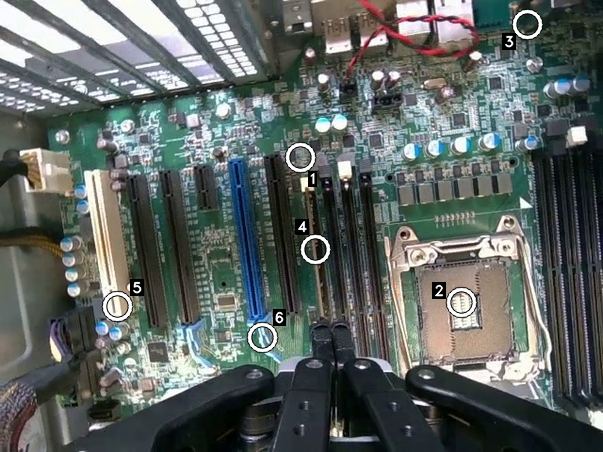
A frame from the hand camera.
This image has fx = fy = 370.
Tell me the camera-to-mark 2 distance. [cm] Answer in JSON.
{"answer_cm": 20.6}
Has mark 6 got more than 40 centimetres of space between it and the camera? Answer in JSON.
{"answer": false}
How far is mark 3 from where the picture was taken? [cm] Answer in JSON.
{"answer_cm": 19.2}
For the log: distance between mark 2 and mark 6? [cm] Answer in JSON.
{"answer_cm": 11.2}
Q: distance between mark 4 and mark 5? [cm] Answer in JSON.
{"answer_cm": 11.8}
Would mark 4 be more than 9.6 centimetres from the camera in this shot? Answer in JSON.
{"answer": true}
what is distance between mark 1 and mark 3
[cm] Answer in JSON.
{"answer_cm": 13.7}
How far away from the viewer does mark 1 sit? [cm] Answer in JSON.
{"answer_cm": 21.0}
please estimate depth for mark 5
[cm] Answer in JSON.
{"answer_cm": 21.1}
